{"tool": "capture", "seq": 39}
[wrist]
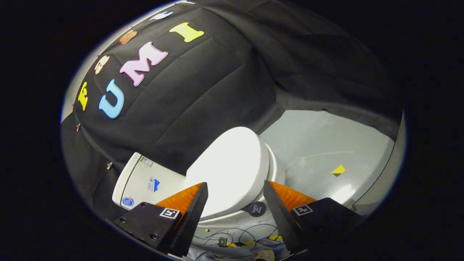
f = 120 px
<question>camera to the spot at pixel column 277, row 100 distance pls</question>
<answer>100.1cm</answer>
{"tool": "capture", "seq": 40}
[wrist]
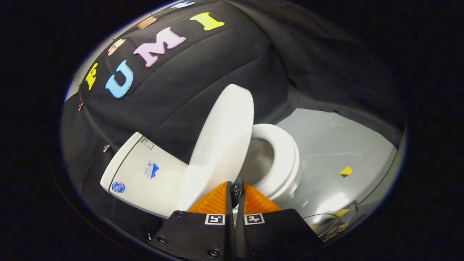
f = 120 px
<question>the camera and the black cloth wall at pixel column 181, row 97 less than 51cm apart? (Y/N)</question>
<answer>N</answer>
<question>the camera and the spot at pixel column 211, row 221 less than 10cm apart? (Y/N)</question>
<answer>Y</answer>
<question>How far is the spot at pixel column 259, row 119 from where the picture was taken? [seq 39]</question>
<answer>102.3cm</answer>
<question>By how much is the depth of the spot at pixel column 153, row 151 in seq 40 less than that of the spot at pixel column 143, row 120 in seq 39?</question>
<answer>25.8cm</answer>
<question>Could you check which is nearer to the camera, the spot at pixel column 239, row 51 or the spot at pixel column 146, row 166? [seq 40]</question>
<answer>the spot at pixel column 146, row 166</answer>
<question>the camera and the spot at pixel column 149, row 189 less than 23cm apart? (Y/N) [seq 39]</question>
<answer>N</answer>
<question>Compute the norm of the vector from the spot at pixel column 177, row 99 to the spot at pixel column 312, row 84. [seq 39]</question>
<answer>93.4cm</answer>
